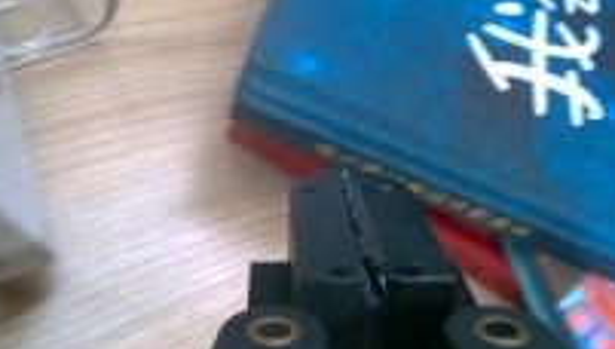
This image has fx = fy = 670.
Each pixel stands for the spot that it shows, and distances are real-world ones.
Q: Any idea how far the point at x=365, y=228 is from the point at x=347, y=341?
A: about 18 millimeters
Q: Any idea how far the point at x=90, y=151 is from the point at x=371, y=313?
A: about 85 millimeters
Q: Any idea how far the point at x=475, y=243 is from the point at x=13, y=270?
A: about 95 millimeters
